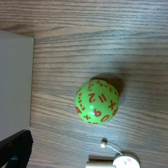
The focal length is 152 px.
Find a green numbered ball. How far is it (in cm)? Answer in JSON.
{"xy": [96, 101], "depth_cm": 19.5}
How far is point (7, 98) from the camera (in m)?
0.235
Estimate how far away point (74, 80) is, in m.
0.262
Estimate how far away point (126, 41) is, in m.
0.225
